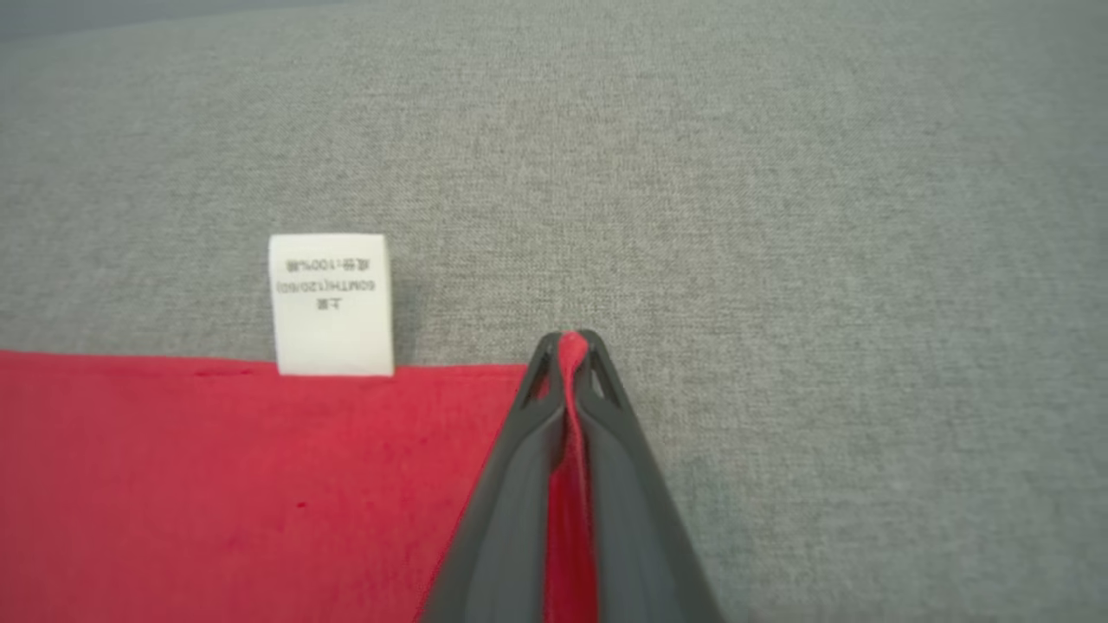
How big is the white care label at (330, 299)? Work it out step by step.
True size ≈ 3.3 cm
Edges: (329, 233), (332, 375)
Size in the image = √((332 − 329)² + (375 − 233)²) = 142 px
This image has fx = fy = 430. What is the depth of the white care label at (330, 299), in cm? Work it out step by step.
Depth = focal length × true size / size in the image = 430 × 3.3 / 142 = 10.0 cm
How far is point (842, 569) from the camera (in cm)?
8.6
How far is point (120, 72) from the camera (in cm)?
16.6
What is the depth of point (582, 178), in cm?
12.7
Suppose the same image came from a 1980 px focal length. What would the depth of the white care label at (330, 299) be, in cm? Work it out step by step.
Depth = focal length × true size / size in the image = 1980 × 3.3 / 142 = 46.0 cm
